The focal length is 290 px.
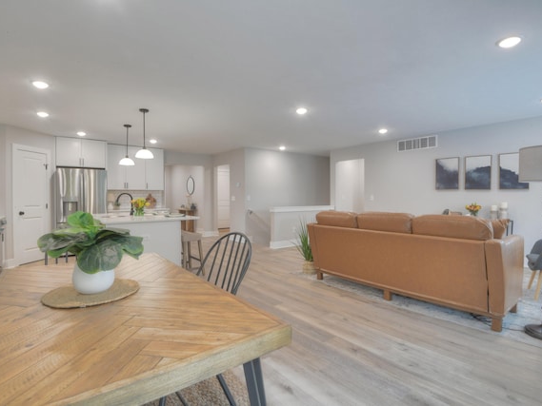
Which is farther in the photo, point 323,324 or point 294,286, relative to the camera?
point 294,286

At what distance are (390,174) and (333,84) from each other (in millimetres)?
3724

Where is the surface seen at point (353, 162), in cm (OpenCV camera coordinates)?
(235, -117, 817)

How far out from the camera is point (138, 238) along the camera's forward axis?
1.20 m

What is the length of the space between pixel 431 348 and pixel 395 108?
9.95ft

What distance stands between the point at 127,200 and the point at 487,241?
667cm

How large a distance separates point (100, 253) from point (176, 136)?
191 inches

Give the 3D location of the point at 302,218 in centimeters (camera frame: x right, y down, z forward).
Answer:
(73, 35, 664)

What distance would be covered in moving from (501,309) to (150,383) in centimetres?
284

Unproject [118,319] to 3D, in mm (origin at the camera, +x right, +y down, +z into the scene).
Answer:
(-525, 399, 971)

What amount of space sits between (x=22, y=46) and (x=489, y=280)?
167 inches

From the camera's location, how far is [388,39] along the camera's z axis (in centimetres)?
222

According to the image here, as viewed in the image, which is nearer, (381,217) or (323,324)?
(323,324)

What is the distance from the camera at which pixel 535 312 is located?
2.82 metres

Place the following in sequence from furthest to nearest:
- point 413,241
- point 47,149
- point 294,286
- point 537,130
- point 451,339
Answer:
point 47,149, point 537,130, point 294,286, point 413,241, point 451,339

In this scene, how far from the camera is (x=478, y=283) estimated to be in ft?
8.21

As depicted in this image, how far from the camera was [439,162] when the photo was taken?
5464 millimetres

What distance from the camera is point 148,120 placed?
4359 millimetres

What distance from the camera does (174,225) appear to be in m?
3.93

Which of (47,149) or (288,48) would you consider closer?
(288,48)

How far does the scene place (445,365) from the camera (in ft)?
6.43

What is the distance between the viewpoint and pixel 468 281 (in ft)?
8.39

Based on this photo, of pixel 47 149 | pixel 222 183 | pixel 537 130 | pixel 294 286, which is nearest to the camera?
pixel 294 286
